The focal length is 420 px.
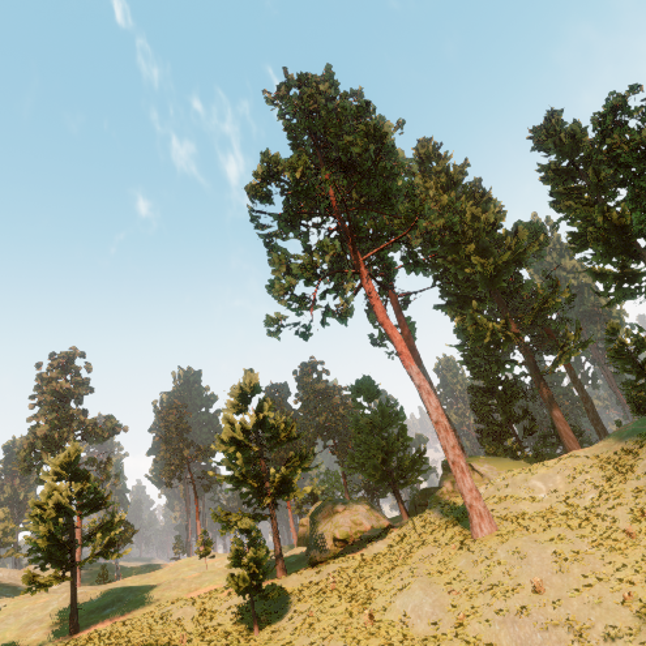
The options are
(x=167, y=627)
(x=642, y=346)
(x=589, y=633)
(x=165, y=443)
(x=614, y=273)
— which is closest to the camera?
(x=589, y=633)

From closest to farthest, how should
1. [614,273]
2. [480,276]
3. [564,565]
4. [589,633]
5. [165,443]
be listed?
1. [589,633]
2. [564,565]
3. [614,273]
4. [480,276]
5. [165,443]

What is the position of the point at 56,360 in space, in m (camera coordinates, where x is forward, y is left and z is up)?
(68.40, 41.00, -6.01)

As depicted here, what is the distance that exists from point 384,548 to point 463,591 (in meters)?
10.4

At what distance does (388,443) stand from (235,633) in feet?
74.4

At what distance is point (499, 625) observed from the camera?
60.0ft

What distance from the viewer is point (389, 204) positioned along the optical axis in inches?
1526

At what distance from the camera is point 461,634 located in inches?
737

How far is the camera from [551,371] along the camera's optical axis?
1772 inches

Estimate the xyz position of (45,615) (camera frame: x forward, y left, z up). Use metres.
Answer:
(37.39, 23.80, -25.32)

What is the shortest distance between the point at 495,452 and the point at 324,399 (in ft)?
97.2

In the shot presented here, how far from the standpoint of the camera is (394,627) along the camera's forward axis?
66.8 ft

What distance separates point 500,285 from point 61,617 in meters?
55.5

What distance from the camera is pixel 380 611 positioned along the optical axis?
72.2 feet

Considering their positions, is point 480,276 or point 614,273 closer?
point 614,273

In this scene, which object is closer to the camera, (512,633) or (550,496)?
(512,633)

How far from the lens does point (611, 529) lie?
867 inches

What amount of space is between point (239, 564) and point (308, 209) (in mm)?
30439

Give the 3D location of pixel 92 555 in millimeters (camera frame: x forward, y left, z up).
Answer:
(32545, 17271, -17604)

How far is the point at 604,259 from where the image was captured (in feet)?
158

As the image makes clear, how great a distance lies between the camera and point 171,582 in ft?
124

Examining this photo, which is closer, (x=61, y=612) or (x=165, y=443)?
(x=61, y=612)

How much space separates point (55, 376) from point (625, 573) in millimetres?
73588
